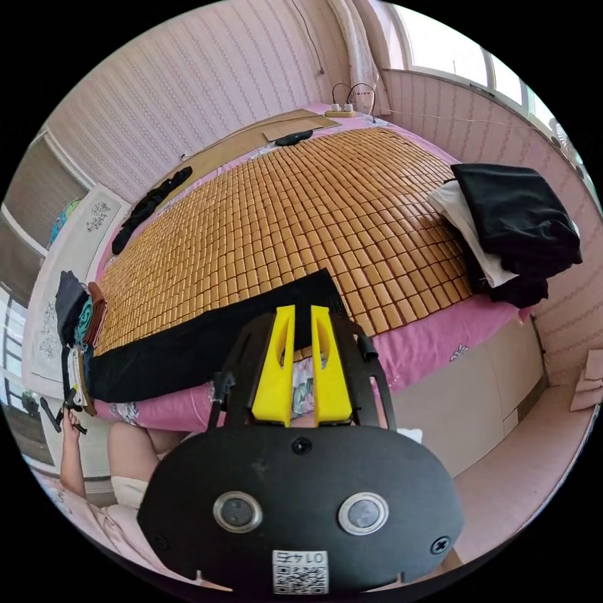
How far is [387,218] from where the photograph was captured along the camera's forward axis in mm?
289

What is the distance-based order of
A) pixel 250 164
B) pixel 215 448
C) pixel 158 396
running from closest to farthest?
pixel 215 448
pixel 158 396
pixel 250 164

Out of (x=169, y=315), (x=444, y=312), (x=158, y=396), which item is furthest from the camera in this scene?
(x=169, y=315)

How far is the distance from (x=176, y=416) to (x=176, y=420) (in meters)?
0.015

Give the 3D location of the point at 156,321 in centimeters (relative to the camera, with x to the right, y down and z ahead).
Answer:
(-37.6, 3.3, 35.7)

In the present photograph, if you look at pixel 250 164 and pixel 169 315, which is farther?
pixel 250 164

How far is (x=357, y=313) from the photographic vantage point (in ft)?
0.811

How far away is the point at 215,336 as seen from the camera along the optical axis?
11.17 inches

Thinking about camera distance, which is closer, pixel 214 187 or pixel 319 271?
pixel 319 271

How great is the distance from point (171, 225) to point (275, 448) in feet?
2.502

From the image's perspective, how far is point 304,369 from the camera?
0.797 ft

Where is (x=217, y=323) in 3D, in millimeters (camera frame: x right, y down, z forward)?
(-152, 27, 289)

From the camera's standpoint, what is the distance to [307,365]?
0.244m

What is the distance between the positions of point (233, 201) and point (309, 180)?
0.223 meters

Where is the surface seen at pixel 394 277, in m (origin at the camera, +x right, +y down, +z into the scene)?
(0.144, -0.048, 0.252)

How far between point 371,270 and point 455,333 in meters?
0.167

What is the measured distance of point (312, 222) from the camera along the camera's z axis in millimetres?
327

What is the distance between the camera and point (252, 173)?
0.482m

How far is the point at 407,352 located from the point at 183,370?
0.387m

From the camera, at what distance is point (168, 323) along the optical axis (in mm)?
341

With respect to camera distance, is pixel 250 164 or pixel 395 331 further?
pixel 250 164

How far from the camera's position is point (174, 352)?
0.983 ft

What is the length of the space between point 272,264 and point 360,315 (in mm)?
180
